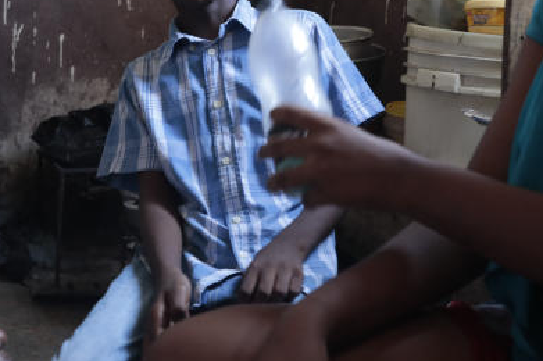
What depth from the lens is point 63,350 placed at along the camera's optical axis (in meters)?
1.43

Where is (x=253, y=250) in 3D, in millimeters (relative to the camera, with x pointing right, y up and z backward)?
(-32, -118, -1564)

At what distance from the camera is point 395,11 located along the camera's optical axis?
10.7 ft

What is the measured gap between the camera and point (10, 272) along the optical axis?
3.22m

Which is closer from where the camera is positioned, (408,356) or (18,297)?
(408,356)

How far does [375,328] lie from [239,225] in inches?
24.8

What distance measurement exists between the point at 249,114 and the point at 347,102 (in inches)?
7.2

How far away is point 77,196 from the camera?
3479 millimetres

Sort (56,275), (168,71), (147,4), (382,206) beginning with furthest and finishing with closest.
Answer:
(147,4)
(56,275)
(168,71)
(382,206)

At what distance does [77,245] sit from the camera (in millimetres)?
3408

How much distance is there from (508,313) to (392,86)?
2353 mm

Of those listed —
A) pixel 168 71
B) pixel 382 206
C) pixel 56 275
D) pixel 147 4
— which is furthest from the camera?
pixel 147 4

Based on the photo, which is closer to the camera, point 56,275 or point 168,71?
point 168,71

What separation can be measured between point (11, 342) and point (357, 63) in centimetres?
140

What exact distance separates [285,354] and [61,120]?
259 centimetres

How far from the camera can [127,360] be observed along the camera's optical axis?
1.41 metres

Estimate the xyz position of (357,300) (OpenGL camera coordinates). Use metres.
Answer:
(0.09, -0.12, -0.95)

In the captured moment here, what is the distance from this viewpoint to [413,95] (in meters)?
2.14

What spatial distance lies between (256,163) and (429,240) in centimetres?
63

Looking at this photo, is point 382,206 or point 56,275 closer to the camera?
point 382,206

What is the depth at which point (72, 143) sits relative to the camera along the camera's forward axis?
3.15 metres

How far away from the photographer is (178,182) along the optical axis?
160 cm

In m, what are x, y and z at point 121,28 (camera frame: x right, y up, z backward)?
(-0.62, 0.62, -3.62)
